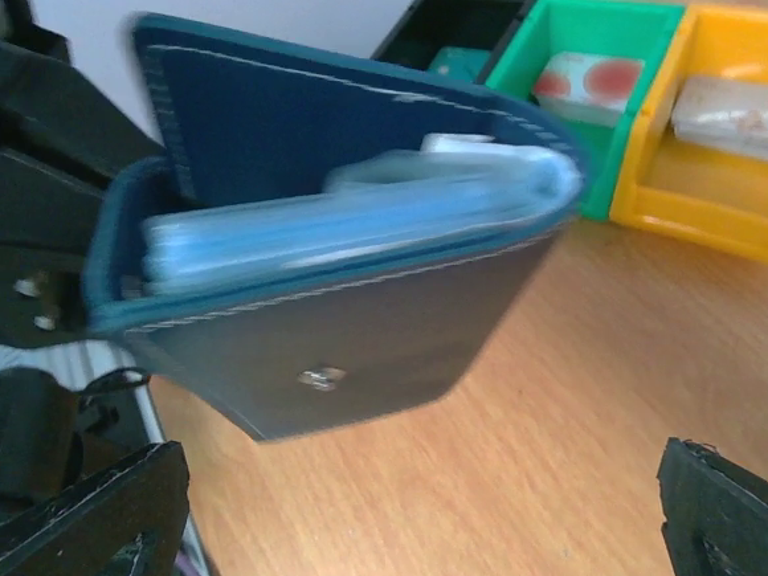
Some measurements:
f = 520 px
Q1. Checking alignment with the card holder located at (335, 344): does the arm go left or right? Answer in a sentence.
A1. The side of the gripper that the card holder located at (335, 344) is on is the left.

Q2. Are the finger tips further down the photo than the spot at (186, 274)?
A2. Yes.

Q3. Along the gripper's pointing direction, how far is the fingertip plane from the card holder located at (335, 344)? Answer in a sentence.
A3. Looking down the gripper's axis, the fingertips are behind the card holder located at (335, 344) by 0.013 m.

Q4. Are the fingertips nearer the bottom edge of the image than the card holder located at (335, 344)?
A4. Yes.

